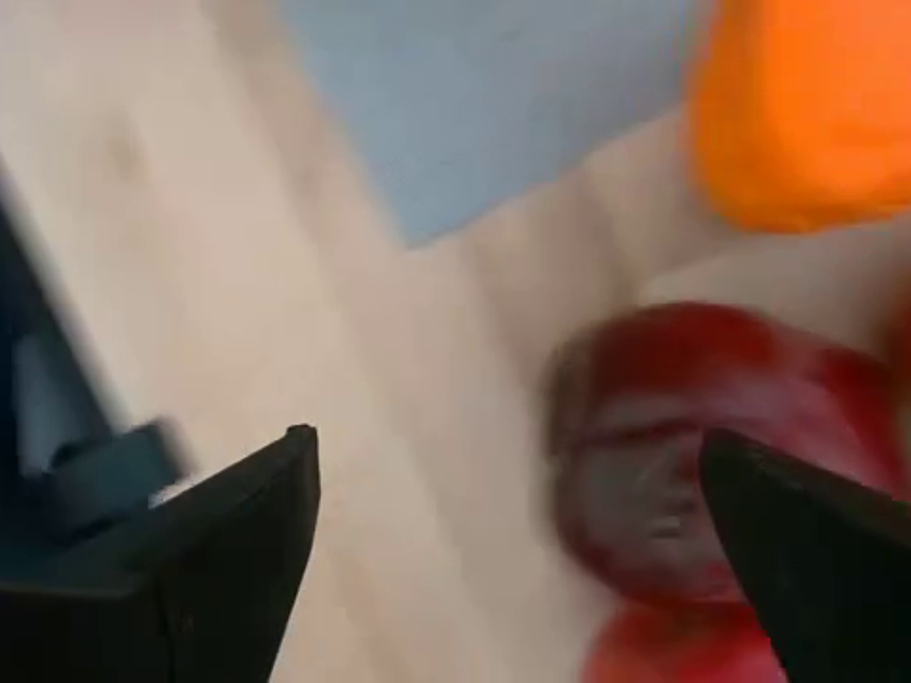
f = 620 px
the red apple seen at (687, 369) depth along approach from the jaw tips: 4.0 centimeters.
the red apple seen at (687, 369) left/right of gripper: Right.
